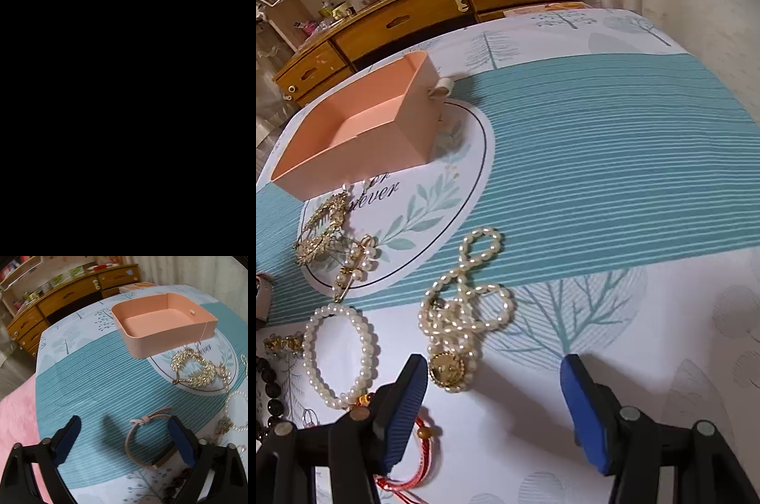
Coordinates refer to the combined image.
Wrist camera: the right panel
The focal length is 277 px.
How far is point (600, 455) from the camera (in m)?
0.063
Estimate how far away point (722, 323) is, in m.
0.108
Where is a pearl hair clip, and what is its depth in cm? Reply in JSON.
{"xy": [355, 266], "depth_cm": 18.2}
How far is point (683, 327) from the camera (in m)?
0.115
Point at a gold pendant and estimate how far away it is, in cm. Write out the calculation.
Pixel: (446, 369)
Endpoints: (441, 352), (452, 387)
Size in the image = √((452 − 441)² + (387 − 352)²) = 37 px
Physical size ≈ 1.9 cm
Distance = focal length × physical size ÷ size in the image = 277 × 1.9 ÷ 37 = 14.2 cm
